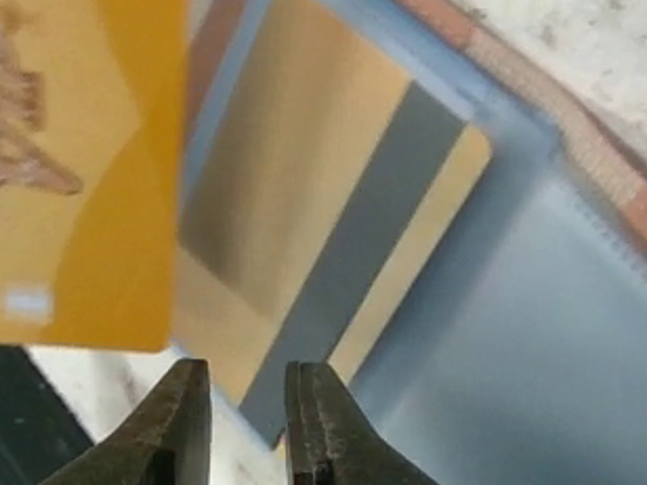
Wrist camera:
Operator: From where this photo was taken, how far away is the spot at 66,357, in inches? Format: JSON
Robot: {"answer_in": 10.6}
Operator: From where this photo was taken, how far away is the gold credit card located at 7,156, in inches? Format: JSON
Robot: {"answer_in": 5.8}
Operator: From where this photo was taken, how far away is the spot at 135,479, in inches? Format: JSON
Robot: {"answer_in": 3.6}
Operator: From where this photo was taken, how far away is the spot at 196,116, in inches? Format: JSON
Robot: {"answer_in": 7.6}
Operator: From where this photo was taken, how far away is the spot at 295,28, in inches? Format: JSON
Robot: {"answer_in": 6.6}
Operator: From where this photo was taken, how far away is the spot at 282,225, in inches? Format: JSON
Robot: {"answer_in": 7.0}
